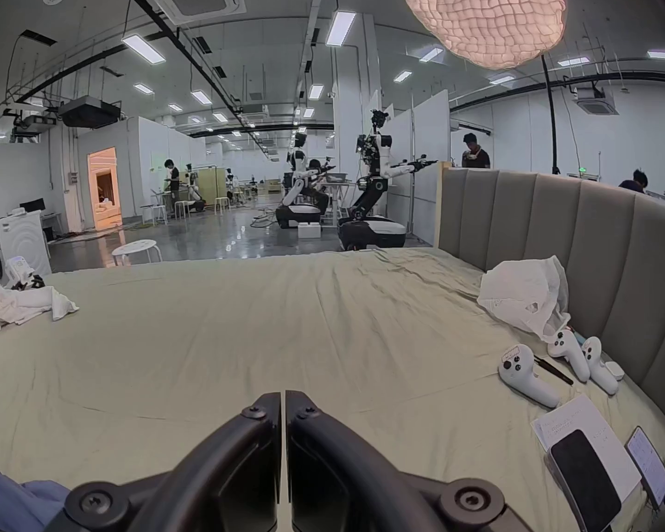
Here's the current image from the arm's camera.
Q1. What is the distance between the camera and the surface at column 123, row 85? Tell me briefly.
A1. 14.0 ft, roughly.

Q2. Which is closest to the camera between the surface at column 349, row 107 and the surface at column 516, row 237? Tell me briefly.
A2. The surface at column 516, row 237.

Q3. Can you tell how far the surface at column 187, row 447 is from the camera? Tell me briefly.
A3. Looks like 0.8 ft.

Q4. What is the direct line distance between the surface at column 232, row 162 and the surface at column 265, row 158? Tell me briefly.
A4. About 3.0 ft.

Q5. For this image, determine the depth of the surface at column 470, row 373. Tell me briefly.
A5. 1.3 ft from the camera.

